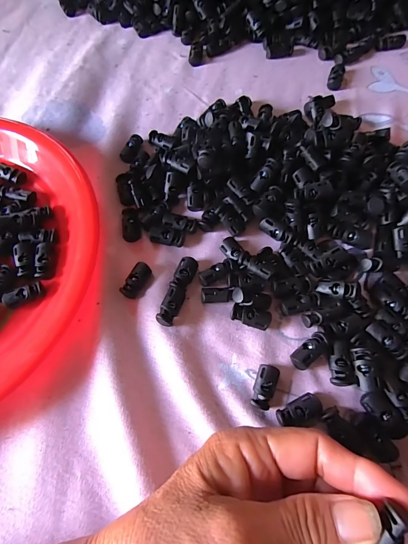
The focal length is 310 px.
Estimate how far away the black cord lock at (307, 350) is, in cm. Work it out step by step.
Endpoints: (292, 364), (327, 334)
True size ~ 3.1 cm
Apparent size = sqrt((327 - 292)**2 + (364 - 334)**2) = 46 px
Distance from the camera = focal length * true size / apparent size = 310 * 3.1 / 46 = 20.9 cm
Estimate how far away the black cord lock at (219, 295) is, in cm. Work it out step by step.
Endpoints: (201, 295), (232, 295)
True size ~ 2.3 cm
Apparent size = 232 - 201 = 31 px
Distance from the camera = focal length * true size / apparent size = 310 * 2.3 / 31 = 23.0 cm
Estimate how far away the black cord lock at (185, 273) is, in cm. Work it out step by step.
Endpoints: (192, 257), (177, 286)
True size ~ 2.5 cm
Apparent size = sqrt((192 - 177)**2 + (286 - 257)**2) = 33 px
Distance from the camera = focal length * true size / apparent size = 310 * 2.5 / 33 = 23.5 cm
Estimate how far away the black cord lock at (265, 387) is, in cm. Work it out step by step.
Endpoints: (271, 364), (259, 409)
True size ~ 3.0 cm
Apparent size = sqrt((271 - 259)**2 + (409 - 364)**2) = 47 px
Distance from the camera = focal length * true size / apparent size = 310 * 3.0 / 47 = 19.8 cm
